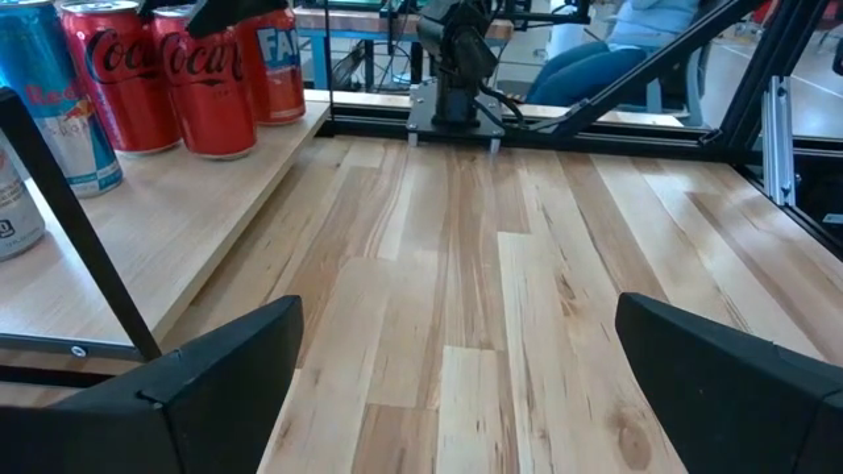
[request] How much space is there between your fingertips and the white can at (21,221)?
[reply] The separation between the fingertips and the white can at (21,221) measures 31.5 cm.
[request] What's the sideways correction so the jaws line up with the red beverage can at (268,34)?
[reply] The arm's lateral step to align the jaws with the red beverage can at (268,34) is 16.5 cm left.
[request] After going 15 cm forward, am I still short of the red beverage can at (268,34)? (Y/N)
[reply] Y
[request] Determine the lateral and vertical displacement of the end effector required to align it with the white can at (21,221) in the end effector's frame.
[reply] Aligning the claw with the white can at (21,221) in the tool frame takes 26.9 cm left and 2.6 cm down.
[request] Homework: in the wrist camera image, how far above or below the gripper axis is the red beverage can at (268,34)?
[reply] Seen from the wrist camera, the red beverage can at (268,34) sits off the gripper axis vertically, at 10.4 cm up.
